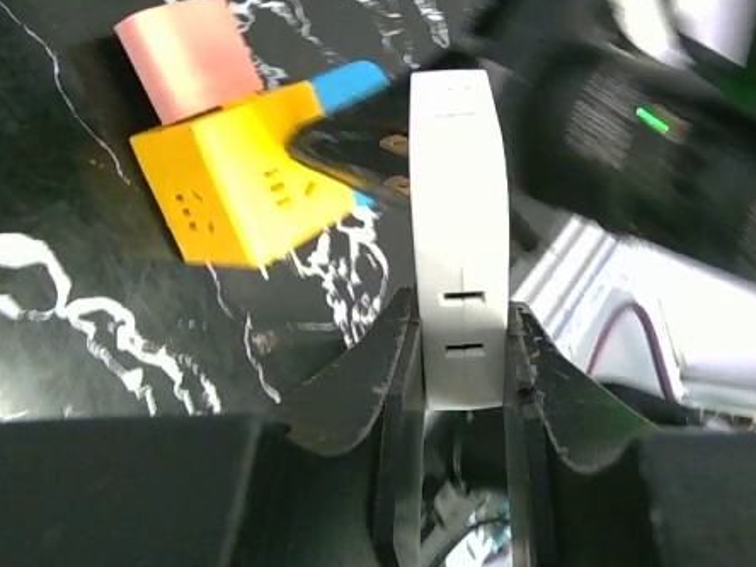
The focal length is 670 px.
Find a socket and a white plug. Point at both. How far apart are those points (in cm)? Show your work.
Socket: at (237, 183), depth ≈ 24.9 cm
White plug: at (450, 217), depth ≈ 11.8 cm
Gap across the image ≈ 8.7 cm
Depth gap = 24.9 - 11.8 = 13.1 cm
Distance = sqrt(gap across the image^2 + depth gap^2) = sqrt(8.7^2 + 13.1^2) = 15.7 cm
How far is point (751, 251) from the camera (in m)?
0.18
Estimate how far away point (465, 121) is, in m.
0.12
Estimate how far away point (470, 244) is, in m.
0.12
